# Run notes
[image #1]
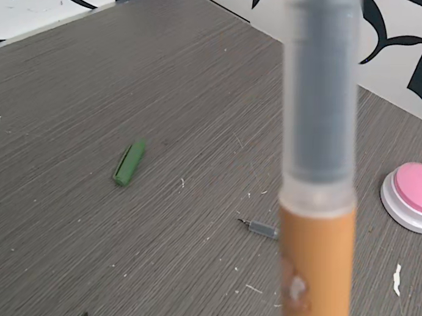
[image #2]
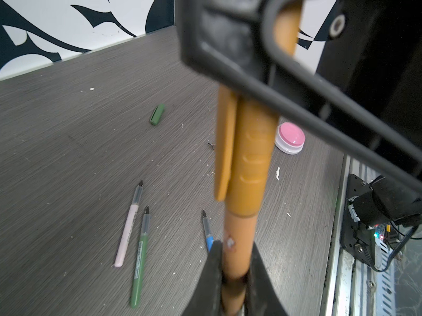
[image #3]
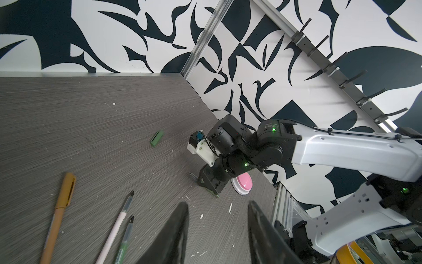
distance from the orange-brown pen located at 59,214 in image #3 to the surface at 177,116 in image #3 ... 15.1 inches
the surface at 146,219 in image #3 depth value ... 12.4 inches
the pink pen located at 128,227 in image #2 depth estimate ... 11.4 inches
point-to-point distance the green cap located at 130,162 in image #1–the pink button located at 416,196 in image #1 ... 12.6 inches
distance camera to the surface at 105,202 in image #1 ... 17.5 inches
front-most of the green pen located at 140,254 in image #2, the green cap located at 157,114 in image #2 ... The green pen
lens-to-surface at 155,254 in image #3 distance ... 2.4 inches
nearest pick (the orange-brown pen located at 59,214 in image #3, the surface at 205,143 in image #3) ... The orange-brown pen located at 59,214 in image #3
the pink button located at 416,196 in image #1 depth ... 17.1 inches
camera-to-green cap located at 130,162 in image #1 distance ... 18.7 inches
